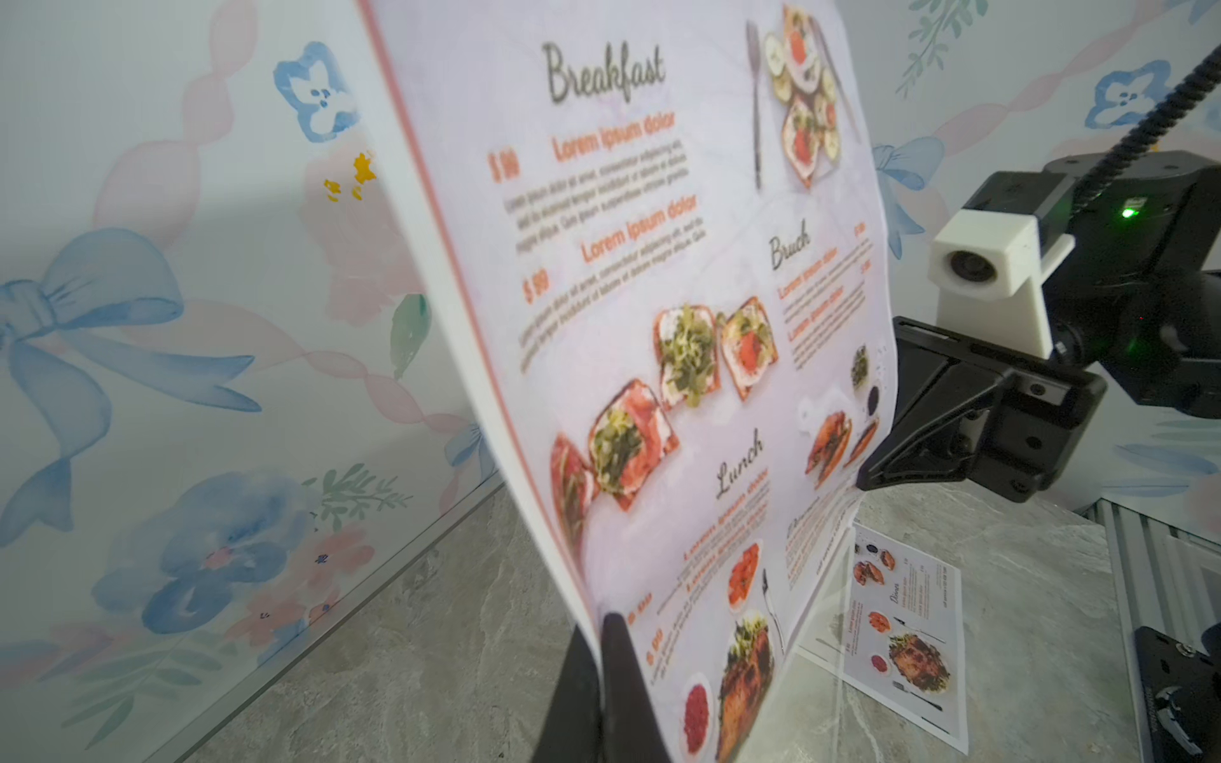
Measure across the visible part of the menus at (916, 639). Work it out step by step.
Real span ~ 14.3 cm
Opposite edges: (843, 642), (963, 638)
Span in pixels = sqrt((963 - 843)**2 + (642 - 638)**2) = 120 px
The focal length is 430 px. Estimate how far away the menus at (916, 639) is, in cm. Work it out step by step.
Distance = focal length * real span / span in pixels = 430 * 14.3 / 120 = 51.2 cm
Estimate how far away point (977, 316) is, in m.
0.228
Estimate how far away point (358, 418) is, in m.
0.453
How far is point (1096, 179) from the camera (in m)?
0.195
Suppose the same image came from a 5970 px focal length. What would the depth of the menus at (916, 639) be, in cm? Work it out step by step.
Distance = focal length * real span / span in pixels = 5970 * 14.3 / 120 = 711.4 cm
